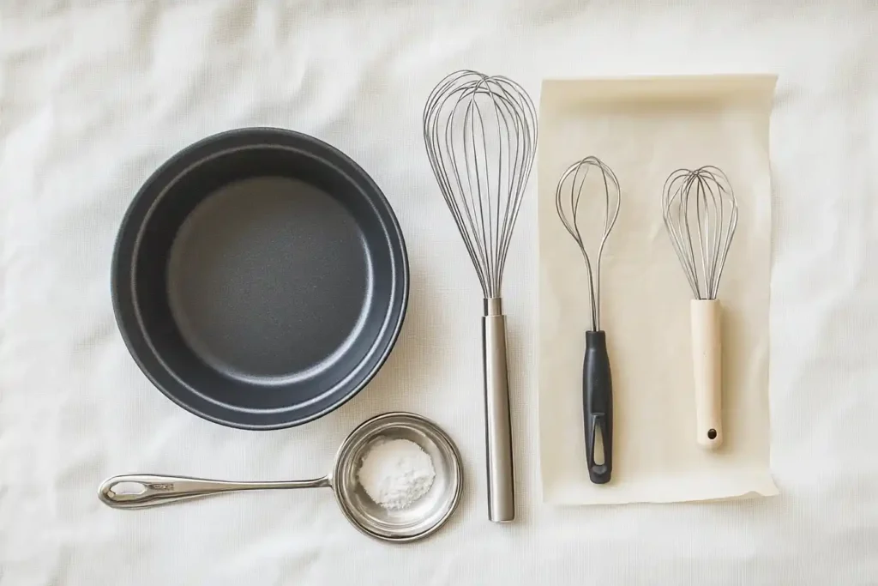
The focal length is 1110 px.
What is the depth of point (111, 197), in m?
0.746
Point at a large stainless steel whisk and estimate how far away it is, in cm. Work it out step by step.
Location: (486, 221)
Opposite edges: (476, 74), (504, 520)
Size in pixels = sqrt((504 - 476)^2 + (520 - 74)^2) = 447 px
True size: about 30.2 cm
Depth = focal length * true size / size in pixels = 1110 * 30.2 / 447 = 75.0 cm
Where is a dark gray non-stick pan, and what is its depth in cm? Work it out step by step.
Location: (259, 279)
Opposite edges: (259, 129), (261, 426)
Size in pixels = sqrt((261 - 259)^2 + (426 - 129)^2) = 297 px
True size: about 19.8 cm
Depth = focal length * true size / size in pixels = 1110 * 19.8 / 297 = 74.0 cm
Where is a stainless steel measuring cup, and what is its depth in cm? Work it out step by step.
Location: (334, 480)
Opposite edges: (98, 493), (461, 475)
Size in pixels = sqrt((461 - 98)^2 + (493 - 475)^2) = 363 px
True size: about 24.2 cm
Depth = focal length * true size / size in pixels = 1110 * 24.2 / 363 = 74.0 cm
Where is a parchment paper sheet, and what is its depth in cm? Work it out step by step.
Location: (654, 286)
Opposite edges: (654, 501), (658, 79)
Size in pixels = sqrt((658 - 654)^2 + (501 - 79)^2) = 422 px
True size: about 28.4 cm
Depth = focal length * true size / size in pixels = 1110 * 28.4 / 422 = 74.7 cm
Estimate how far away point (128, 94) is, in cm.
75.0
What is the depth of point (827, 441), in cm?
74.7
